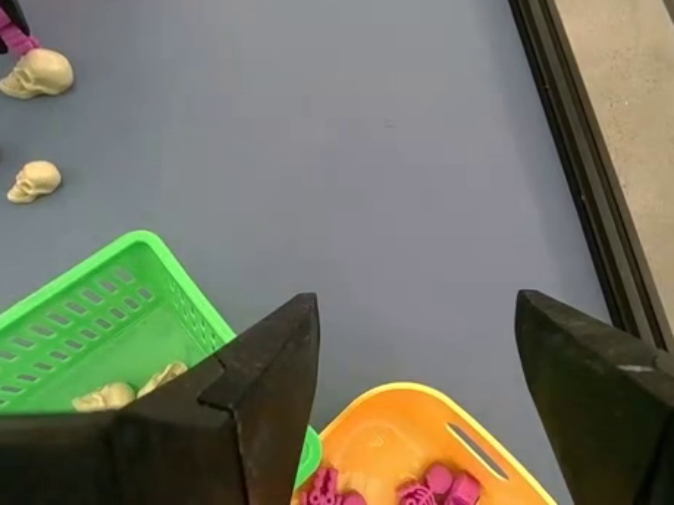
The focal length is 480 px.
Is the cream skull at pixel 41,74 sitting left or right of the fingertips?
My answer: left.
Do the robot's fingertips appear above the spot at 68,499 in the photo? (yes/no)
Yes.
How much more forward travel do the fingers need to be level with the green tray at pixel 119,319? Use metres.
Roughly 0.089 metres.
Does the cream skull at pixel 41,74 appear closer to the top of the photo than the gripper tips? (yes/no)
Yes.
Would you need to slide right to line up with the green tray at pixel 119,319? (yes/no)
No
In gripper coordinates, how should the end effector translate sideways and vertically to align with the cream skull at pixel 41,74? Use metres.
Shift 0.177 metres to the left and 0.049 metres up.
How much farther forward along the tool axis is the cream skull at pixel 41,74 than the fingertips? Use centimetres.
15.7 centimetres.
